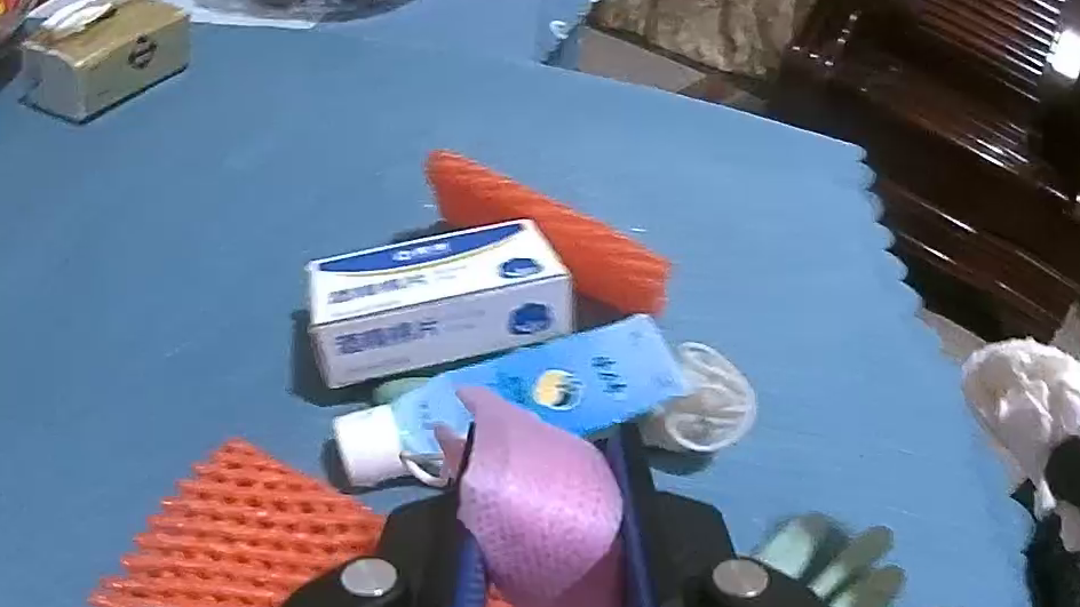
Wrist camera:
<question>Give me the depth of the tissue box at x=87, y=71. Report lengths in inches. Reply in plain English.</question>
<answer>The tissue box at x=87, y=71 lies at roughly 15.7 inches from the camera.</answer>
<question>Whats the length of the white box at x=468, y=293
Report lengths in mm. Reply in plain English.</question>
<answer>Physically, the white box at x=468, y=293 is about 105 millimetres in length.</answer>
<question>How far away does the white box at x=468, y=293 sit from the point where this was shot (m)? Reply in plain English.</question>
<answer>In this image, the depth of the white box at x=468, y=293 is roughly 0.275 metres.</answer>
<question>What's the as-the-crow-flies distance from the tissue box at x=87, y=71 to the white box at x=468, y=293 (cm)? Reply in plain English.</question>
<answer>A string stretched from the tissue box at x=87, y=71 to the white box at x=468, y=293 would measure 35.2 centimetres.</answer>
